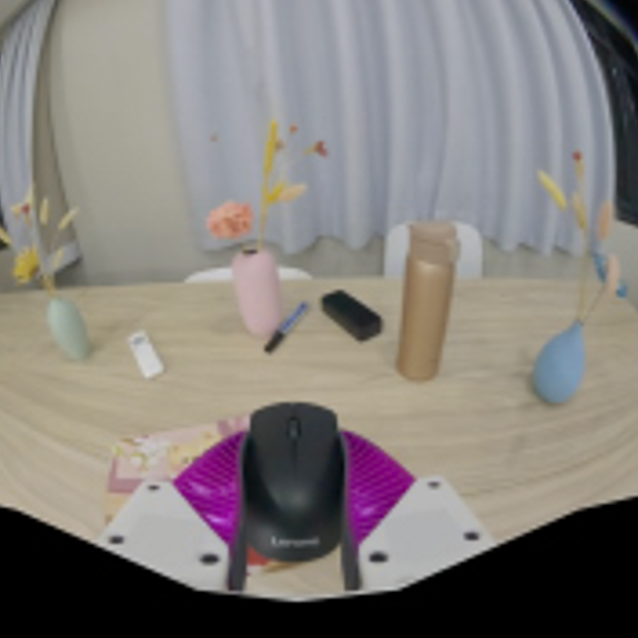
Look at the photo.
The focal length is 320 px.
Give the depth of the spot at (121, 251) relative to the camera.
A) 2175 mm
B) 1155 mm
B)

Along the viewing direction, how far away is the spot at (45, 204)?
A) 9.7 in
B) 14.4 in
B)

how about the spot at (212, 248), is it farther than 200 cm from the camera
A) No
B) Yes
A)

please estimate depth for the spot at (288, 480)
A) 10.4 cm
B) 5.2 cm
A)

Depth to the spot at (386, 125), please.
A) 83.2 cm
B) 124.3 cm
A)

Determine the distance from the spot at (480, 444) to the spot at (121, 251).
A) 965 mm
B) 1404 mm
B)

